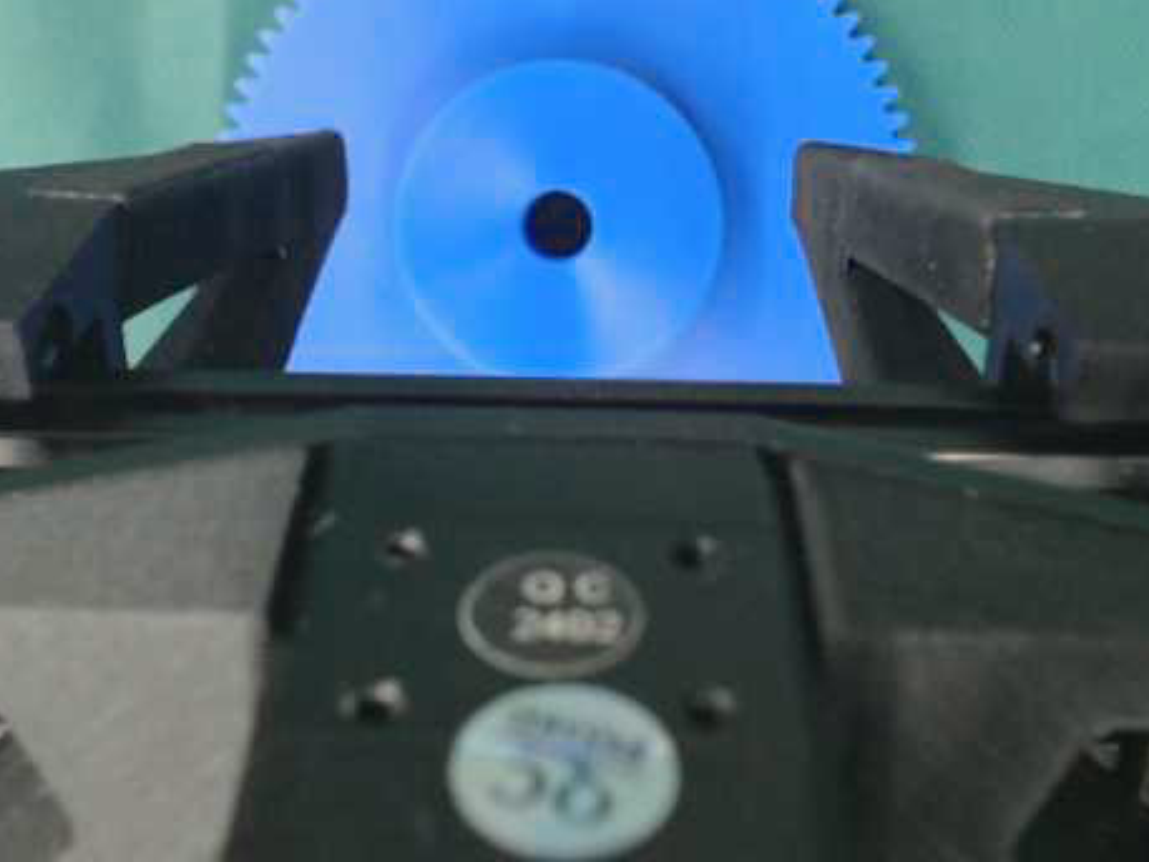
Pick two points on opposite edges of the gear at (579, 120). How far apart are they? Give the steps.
True span ≈ 10.2 cm
Edges: (232, 114), (901, 127)
Span in the image = √((901 − 232)² + (127 − 114)²) = 669 px
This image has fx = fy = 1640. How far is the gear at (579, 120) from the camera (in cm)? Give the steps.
Depth = focal length × true span / span in the image = 1640 × 10.2 / 669 = 25.0 cm
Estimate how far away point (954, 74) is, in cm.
25.7
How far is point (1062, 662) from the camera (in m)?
0.086
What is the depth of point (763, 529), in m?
0.091
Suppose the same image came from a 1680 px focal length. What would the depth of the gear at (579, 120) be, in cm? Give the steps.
Depth = focal length × true span / span in the image = 1680 × 10.2 / 669 = 25.6 cm
